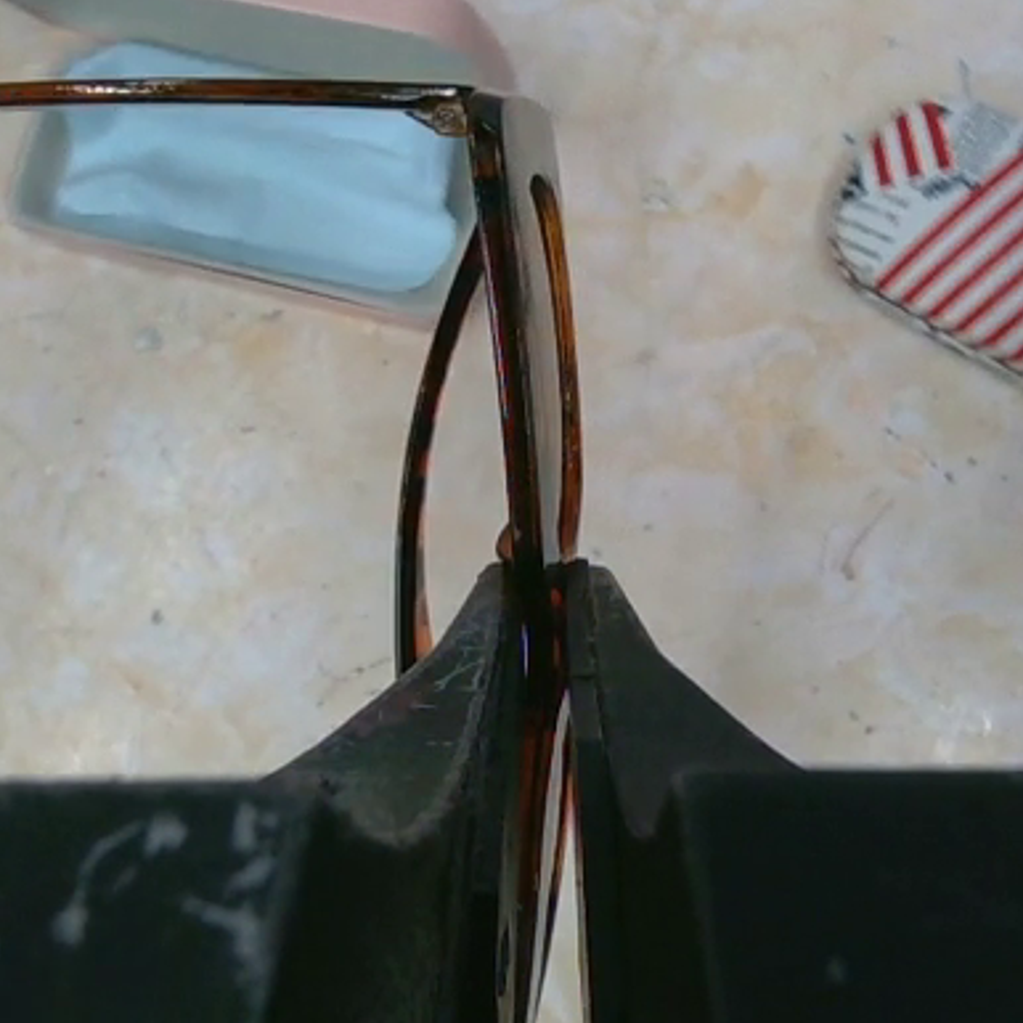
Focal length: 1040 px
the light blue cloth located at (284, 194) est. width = 5.3 cm
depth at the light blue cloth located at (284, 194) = 33.5 cm
